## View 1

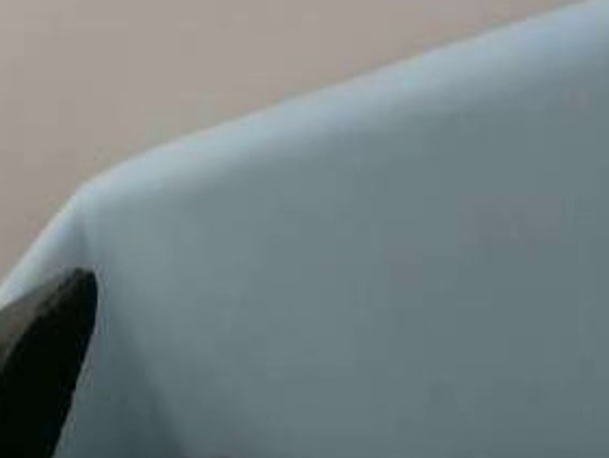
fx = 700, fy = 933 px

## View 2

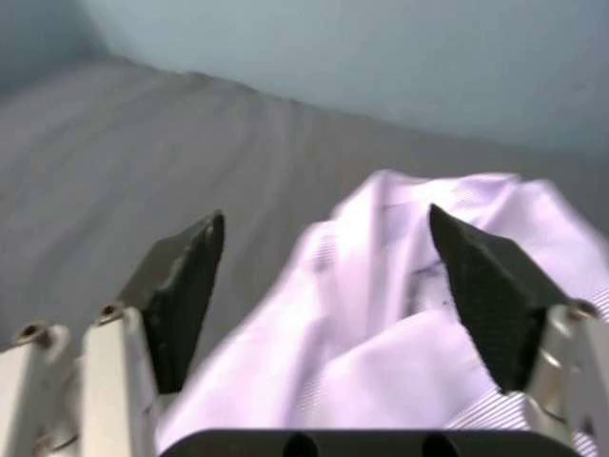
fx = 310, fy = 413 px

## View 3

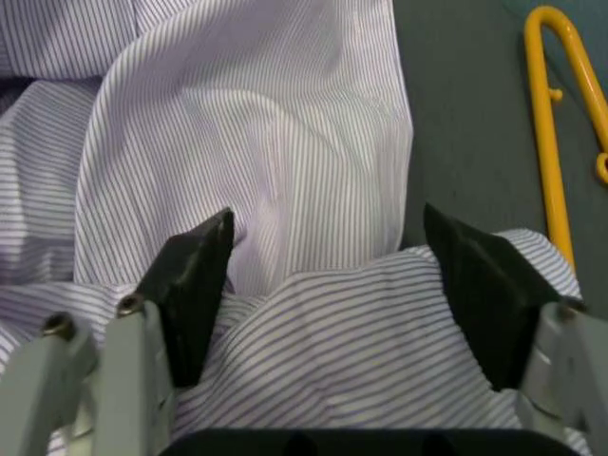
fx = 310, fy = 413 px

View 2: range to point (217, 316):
36.2 cm
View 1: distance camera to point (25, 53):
129.6 cm
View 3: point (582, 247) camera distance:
23.2 cm
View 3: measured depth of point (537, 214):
23.3 cm
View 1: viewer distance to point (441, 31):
86.0 cm
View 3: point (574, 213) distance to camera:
24.1 cm
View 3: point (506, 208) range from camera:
22.5 cm
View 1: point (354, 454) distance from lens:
92.7 cm
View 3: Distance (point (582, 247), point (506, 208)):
6.7 cm
